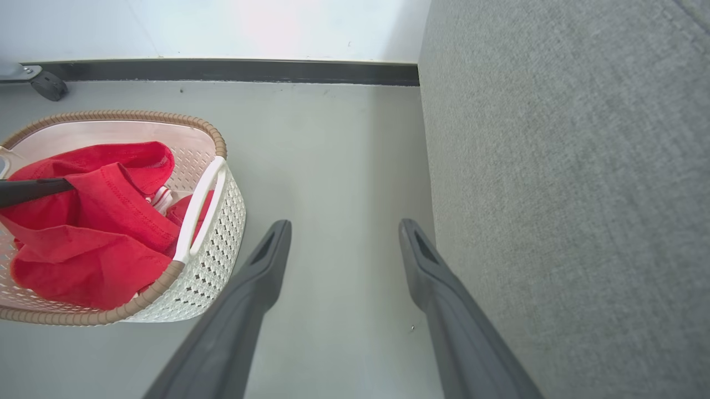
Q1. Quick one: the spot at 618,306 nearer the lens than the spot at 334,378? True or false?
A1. True.

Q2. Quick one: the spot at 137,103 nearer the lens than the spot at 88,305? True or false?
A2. False.

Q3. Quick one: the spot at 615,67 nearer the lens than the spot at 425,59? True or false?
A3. True.

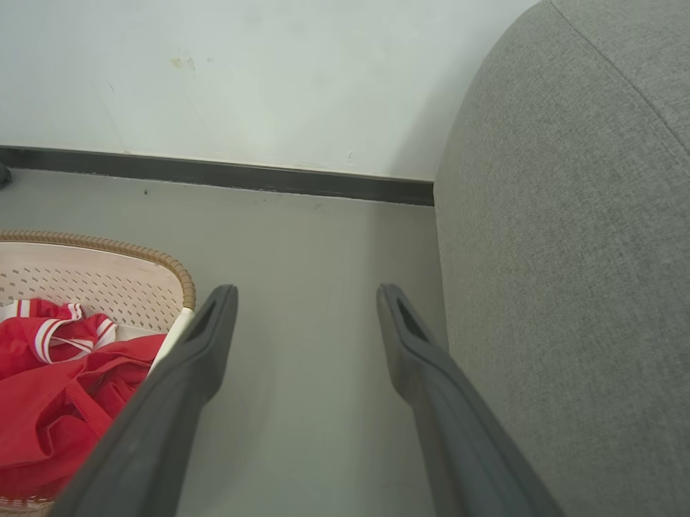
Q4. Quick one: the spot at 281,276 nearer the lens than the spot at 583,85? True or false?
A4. False.

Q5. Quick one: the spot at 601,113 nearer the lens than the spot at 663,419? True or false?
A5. False.

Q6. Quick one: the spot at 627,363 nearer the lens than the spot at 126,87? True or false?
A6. True.

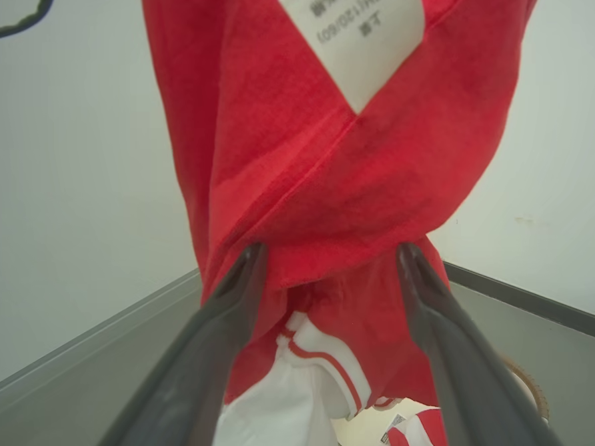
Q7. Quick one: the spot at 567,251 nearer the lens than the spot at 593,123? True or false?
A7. False.

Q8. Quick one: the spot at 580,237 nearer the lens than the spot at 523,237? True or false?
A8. True.

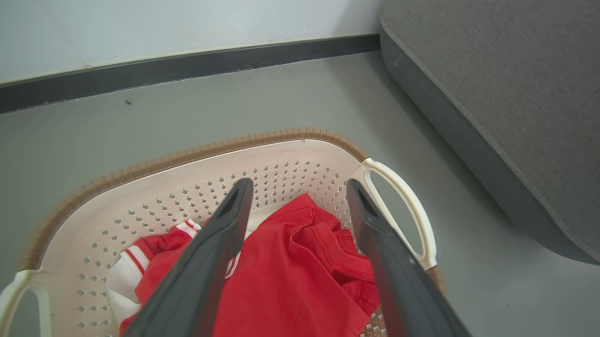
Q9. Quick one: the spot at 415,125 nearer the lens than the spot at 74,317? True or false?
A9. False.

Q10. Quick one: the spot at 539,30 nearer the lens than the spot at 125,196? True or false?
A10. False.

